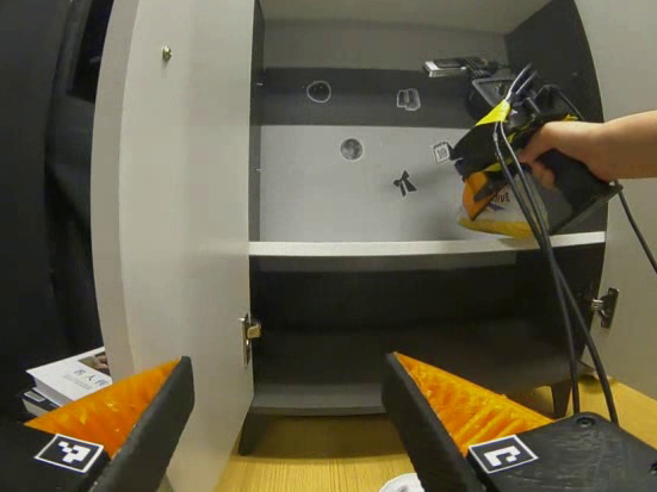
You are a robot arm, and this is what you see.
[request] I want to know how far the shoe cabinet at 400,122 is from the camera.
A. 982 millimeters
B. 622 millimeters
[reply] B.
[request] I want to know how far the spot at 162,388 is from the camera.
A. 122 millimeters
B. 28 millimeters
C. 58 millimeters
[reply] A.
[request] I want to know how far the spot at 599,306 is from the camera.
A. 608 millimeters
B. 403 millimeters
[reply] B.
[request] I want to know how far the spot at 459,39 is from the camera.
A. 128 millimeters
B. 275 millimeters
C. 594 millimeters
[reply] C.
